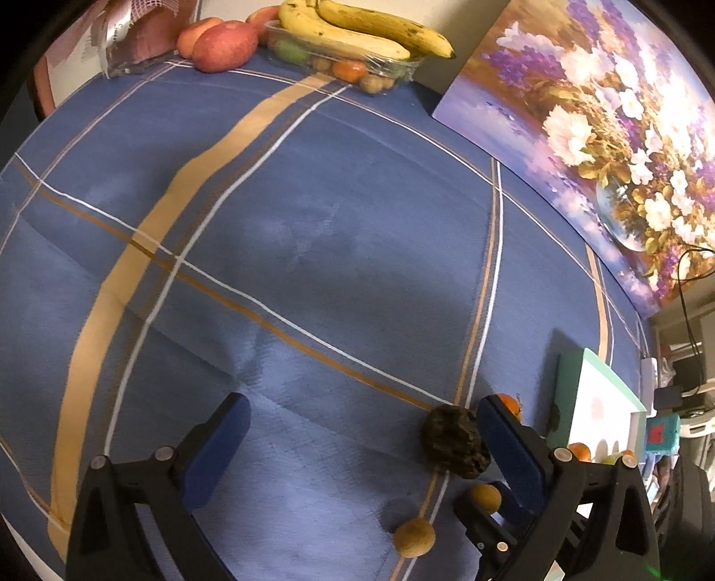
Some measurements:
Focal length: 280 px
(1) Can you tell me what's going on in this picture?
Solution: A gripper is held over a blue tablecloth with various fruits scattered around and a floral picture leaning at the back.
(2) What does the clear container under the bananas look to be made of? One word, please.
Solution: Plastic
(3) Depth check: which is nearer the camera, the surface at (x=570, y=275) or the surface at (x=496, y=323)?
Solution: the surface at (x=496, y=323)
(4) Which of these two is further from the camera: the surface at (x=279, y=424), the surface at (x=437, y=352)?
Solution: the surface at (x=437, y=352)
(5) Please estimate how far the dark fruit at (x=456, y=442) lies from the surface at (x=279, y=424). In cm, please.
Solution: 9.2 cm
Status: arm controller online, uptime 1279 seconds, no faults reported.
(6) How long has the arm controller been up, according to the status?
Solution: It has been up for 1279 seconds.
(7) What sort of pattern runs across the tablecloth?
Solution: Crossing white and tan stripes
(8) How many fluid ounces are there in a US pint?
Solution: 16 fluid ounces
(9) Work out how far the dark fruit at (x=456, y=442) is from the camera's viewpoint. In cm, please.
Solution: 12.6 cm
